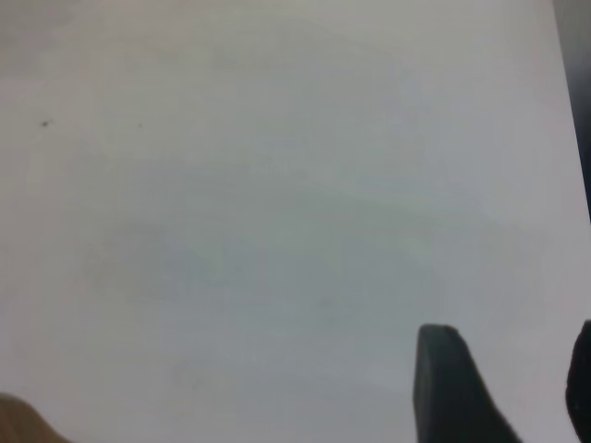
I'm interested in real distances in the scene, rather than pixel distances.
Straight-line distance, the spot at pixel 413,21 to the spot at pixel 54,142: 41.0 cm.
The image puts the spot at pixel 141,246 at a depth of 47.8 cm.
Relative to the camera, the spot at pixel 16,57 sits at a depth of 57.6 cm.
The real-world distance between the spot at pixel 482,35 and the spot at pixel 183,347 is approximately 48.0 cm.
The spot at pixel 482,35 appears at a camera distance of 64.4 cm.
